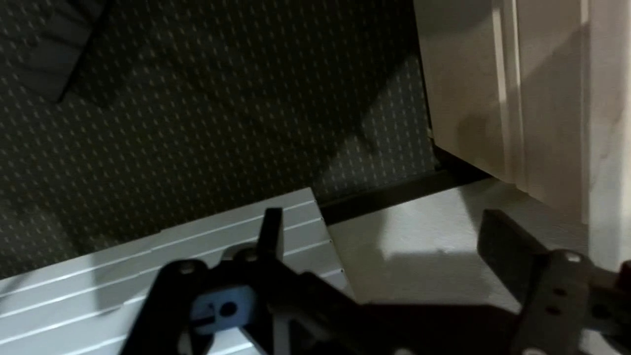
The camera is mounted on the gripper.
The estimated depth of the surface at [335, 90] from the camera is 33.7 inches.
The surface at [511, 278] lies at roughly 5.3 inches from the camera.
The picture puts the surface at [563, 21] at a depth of 14.8 inches.
